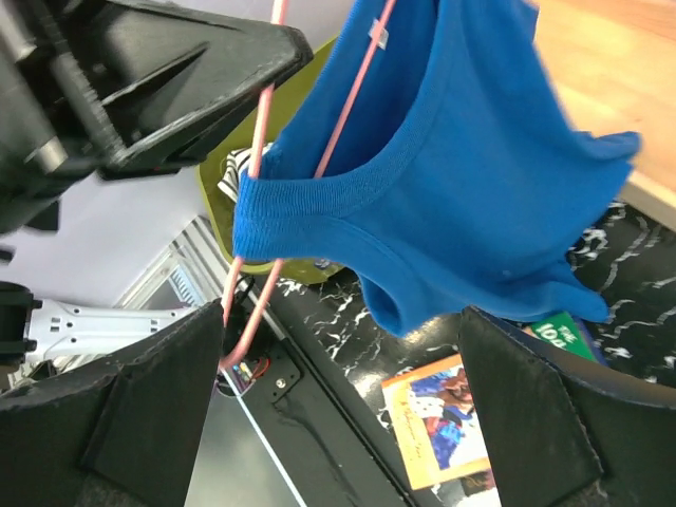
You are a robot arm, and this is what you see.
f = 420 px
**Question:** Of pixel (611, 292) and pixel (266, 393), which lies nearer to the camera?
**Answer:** pixel (611, 292)

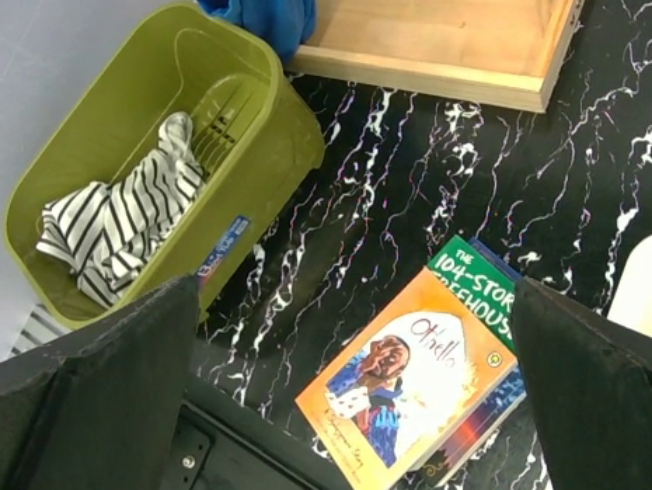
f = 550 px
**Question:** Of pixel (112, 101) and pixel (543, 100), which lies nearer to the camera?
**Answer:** pixel (543, 100)

